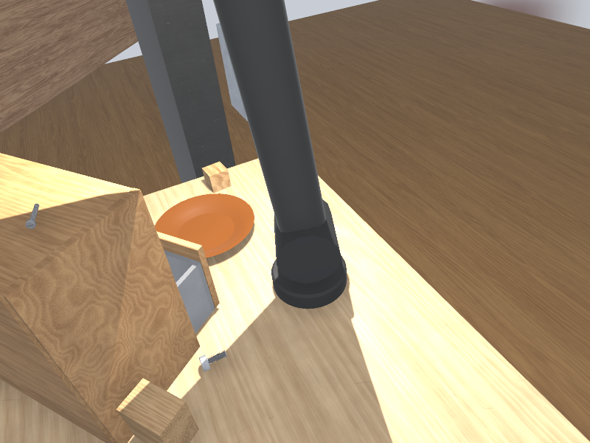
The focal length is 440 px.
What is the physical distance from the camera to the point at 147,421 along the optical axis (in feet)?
1.749

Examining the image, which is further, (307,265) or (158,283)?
(307,265)

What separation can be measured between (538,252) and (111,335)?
2029mm

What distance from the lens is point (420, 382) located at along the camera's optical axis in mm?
620

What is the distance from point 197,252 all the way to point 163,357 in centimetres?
15.6

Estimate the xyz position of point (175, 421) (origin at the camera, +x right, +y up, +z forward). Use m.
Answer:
(-0.147, -0.247, 0.541)

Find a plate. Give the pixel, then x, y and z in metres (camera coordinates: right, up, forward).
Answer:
(209, 221), at (-0.185, -0.001, 0.940)

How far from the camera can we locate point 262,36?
0.480 m

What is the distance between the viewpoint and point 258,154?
598 millimetres

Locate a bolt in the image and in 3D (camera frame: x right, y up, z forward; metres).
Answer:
[32,221], at (-0.277, 0.000, 0.461)

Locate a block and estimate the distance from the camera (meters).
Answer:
(157, 415), 0.538 meters

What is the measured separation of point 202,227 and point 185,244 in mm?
258

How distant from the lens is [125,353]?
54.6cm

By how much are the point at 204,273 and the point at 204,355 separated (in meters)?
0.124

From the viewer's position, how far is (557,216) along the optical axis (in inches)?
86.93

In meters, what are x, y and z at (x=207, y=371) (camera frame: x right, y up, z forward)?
(-0.133, -0.227, 0.665)

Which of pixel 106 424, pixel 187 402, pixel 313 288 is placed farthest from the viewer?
pixel 313 288

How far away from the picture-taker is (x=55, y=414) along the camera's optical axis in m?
0.632

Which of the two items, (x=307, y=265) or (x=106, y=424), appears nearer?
(x=106, y=424)

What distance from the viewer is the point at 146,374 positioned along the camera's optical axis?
1.947 feet
